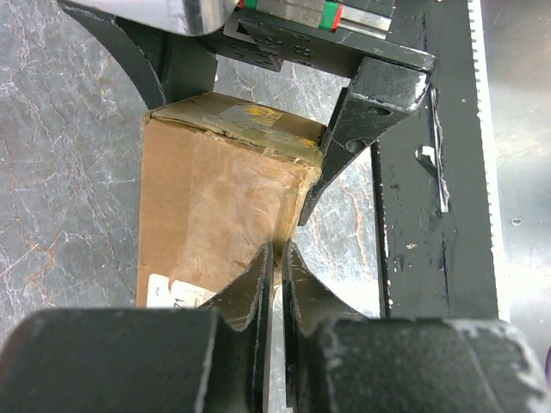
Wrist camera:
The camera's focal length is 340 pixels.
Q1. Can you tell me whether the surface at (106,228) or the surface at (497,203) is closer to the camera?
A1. the surface at (106,228)

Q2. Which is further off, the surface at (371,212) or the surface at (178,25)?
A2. the surface at (371,212)

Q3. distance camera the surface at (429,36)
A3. 34.7 cm

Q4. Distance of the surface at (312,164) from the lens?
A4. 13.1 cm

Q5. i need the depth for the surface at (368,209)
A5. 33.1 cm

